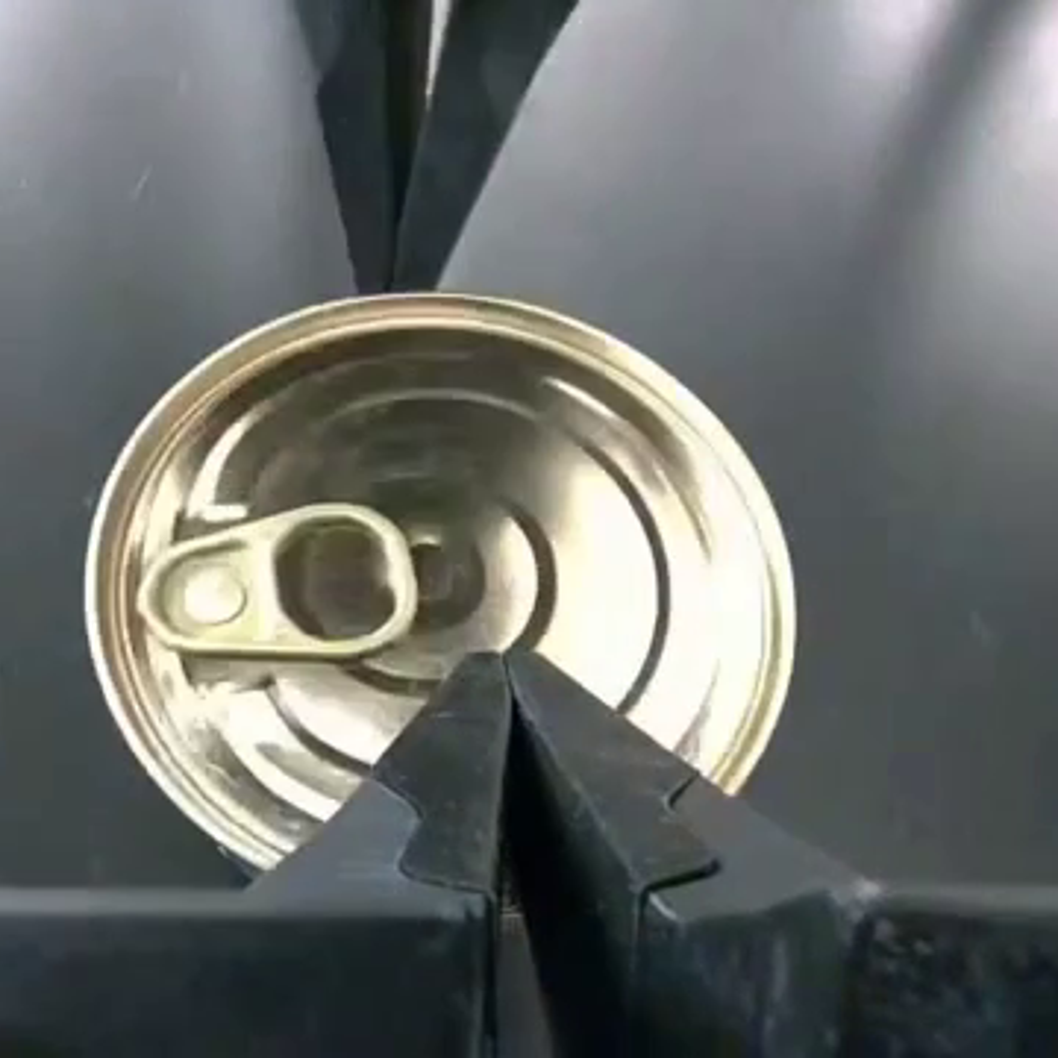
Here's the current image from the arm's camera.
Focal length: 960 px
Q1. The gold pull-tab lid — real length, in m?
A1. 0.03 m

Q2. distance from camera to the gold-lidded tin, in m?
A2. 0.13 m

Q3. Looking at this photo, what's the depth of the gold pull-tab lid, in m?
A3. 0.11 m

